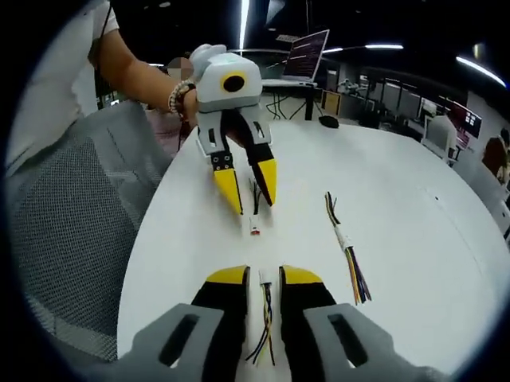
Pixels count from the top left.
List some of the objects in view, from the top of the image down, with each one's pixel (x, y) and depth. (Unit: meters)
- laptop: [303, 61], 0.524 m
- beaded bracelet: [184, 87], 0.204 m
- black computer mouse: [327, 121], 0.553 m

